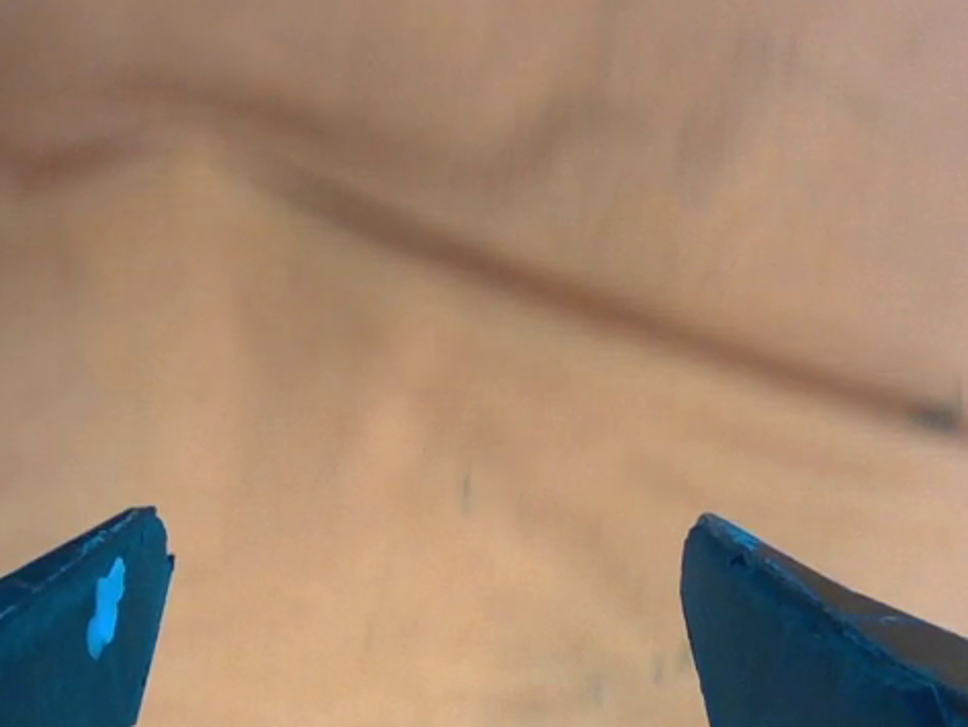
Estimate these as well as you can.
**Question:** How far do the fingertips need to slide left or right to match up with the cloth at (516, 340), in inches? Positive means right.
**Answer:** 0.9

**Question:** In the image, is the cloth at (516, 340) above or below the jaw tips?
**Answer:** above

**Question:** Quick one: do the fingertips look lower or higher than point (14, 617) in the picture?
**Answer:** higher

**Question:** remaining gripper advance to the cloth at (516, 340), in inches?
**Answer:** 2.8

